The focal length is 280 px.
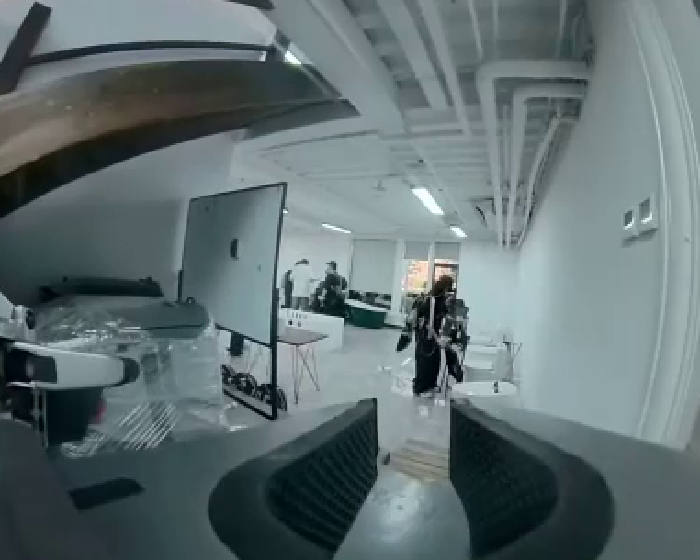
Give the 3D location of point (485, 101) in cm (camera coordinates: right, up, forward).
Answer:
(67.9, 94.3, 116.9)

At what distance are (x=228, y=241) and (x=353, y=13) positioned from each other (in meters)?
1.528

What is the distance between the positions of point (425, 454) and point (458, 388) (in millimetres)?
879

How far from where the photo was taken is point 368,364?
450.3 centimetres

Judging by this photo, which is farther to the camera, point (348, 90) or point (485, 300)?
point (485, 300)

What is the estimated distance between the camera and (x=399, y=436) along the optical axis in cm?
249.8

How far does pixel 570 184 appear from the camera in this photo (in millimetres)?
1247

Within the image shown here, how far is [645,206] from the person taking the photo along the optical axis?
1.423ft

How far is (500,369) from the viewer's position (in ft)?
10.389

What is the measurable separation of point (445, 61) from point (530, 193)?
177.5 cm

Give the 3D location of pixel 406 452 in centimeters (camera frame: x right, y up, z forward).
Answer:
(41.9, -142.6, 204.7)

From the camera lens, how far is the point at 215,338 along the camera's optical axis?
3.471 feet

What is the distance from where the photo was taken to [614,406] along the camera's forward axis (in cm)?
52.3

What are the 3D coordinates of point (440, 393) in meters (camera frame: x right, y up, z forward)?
(1.163, -1.551, 3.443)

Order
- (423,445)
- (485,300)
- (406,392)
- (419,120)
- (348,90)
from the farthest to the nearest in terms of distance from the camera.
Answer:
(485,300), (406,392), (423,445), (419,120), (348,90)

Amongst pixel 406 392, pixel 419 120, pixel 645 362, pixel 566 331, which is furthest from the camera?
pixel 406 392

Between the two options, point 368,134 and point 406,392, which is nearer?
point 368,134

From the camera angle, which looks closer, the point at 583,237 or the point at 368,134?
the point at 583,237

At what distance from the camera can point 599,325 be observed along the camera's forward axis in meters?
0.736

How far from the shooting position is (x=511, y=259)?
4067mm

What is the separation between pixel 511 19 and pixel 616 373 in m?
1.621

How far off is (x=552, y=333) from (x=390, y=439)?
1769mm

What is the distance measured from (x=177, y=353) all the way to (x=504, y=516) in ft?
3.487
